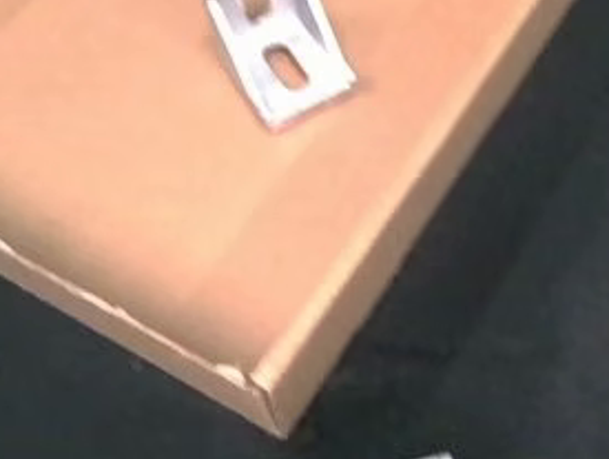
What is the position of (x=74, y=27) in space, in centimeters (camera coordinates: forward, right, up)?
(33.1, -8.3, 7.3)

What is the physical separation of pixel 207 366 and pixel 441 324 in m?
0.078

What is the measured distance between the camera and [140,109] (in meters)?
0.310

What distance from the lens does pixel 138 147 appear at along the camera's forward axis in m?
0.302

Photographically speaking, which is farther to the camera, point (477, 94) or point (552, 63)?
point (552, 63)

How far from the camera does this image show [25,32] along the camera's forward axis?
1.090 ft

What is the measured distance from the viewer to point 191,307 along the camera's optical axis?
0.270 m

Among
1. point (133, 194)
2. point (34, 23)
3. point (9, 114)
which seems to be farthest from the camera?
point (34, 23)

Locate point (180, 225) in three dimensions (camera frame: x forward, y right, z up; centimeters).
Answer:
(28.5, -3.9, 0.1)

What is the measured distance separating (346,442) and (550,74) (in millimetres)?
152

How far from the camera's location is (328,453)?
0.245 m

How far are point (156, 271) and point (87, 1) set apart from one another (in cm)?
12.0

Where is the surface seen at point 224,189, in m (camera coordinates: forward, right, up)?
(0.290, -0.025, 0.013)

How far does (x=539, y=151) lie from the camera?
0.291m

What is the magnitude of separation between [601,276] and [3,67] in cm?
21.9

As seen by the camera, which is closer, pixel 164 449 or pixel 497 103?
pixel 164 449

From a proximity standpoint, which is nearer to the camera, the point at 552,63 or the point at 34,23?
the point at 552,63

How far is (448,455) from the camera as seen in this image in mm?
241

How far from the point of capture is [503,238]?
275 mm

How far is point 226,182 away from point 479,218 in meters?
0.083

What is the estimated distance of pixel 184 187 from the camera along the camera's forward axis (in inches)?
11.50

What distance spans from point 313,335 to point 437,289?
0.060 m

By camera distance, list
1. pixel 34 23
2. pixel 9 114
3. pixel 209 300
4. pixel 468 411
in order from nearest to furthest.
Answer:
pixel 468 411 → pixel 209 300 → pixel 9 114 → pixel 34 23
